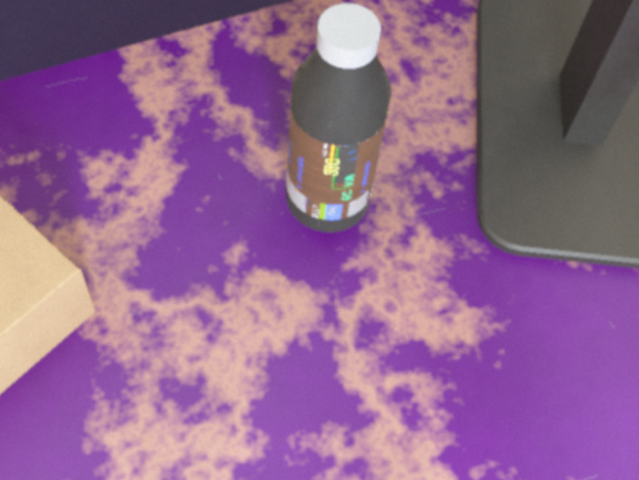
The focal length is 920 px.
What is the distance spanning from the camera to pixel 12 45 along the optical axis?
80.6 cm

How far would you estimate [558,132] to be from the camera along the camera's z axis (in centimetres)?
59.5

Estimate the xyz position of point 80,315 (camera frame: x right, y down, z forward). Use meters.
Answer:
(-0.133, 0.042, 0.513)

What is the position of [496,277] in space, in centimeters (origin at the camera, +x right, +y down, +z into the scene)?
(10.5, 2.2, 55.1)

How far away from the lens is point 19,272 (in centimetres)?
47.5

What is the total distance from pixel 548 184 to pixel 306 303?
0.171 meters

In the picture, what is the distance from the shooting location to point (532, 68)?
0.620 metres

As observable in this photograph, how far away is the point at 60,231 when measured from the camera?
1.801ft

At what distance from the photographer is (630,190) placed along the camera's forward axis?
0.576 m

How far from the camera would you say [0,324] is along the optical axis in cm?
46.1

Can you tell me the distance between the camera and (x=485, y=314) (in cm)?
53.9

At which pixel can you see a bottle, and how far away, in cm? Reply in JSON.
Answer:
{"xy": [337, 121], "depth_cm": 46.4}
